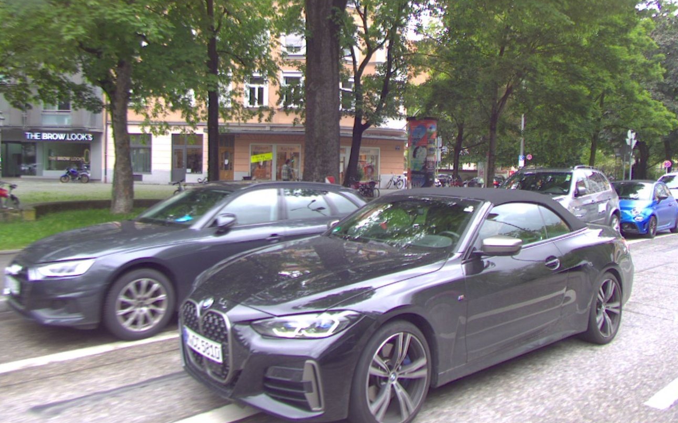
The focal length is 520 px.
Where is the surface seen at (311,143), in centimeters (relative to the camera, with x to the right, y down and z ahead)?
(-74, -176, 1379)

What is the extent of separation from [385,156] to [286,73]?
9.37 metres

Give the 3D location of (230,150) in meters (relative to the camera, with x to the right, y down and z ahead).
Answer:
(-7.40, -3.98, 35.00)

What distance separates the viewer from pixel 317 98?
542 inches

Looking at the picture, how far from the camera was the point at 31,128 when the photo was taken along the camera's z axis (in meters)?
33.1

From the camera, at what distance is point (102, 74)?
11.8 meters

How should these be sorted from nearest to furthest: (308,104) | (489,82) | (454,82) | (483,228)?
(483,228) → (308,104) → (489,82) → (454,82)

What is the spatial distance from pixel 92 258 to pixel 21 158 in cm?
3601

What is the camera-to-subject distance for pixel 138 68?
10294mm

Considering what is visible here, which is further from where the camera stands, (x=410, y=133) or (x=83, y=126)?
(x=83, y=126)

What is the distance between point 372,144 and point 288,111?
35.8 ft

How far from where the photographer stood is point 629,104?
88.1 ft

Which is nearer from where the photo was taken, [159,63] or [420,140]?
[159,63]

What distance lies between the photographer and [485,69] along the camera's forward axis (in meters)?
18.4

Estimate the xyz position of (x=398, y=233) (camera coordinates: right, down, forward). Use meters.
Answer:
(0.61, 0.21, 5.43)

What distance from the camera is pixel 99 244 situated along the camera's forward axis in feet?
15.3

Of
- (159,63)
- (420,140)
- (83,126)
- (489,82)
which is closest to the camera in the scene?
(159,63)

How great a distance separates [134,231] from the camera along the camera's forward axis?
4.98m

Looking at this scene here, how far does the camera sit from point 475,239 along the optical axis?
4.69m

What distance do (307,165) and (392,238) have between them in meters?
8.65

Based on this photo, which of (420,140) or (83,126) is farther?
(83,126)

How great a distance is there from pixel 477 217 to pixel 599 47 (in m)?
17.7

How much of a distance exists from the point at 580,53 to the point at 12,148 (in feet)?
128
